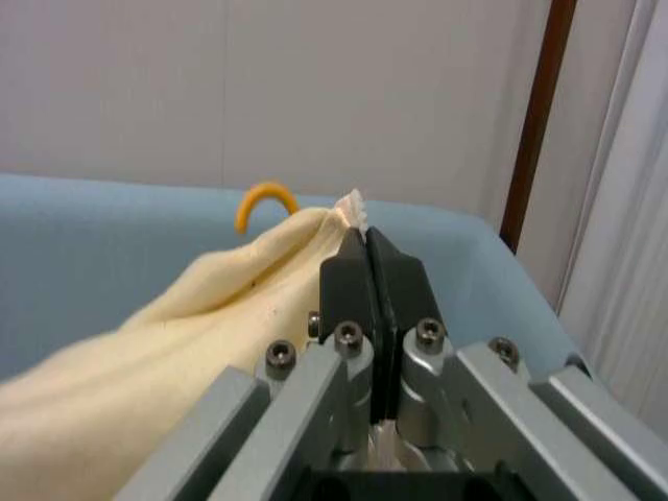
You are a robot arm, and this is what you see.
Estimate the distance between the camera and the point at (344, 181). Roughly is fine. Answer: 81 centimeters
